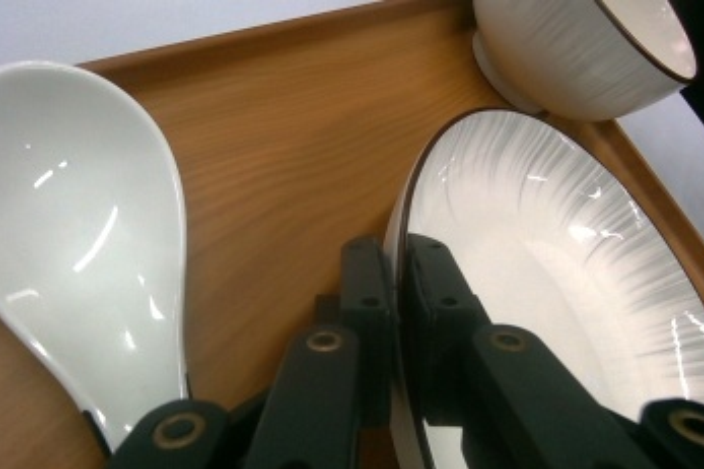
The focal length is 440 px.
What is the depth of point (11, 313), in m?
0.08
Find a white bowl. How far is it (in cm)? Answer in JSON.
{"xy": [577, 51], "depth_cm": 17.4}
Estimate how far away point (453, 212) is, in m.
0.16
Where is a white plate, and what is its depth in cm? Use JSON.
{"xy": [546, 252], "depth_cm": 18.7}
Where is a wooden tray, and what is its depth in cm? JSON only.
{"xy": [274, 130], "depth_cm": 14.2}
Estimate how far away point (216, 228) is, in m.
0.12
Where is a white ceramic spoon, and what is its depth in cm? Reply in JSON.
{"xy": [61, 222], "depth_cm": 9.0}
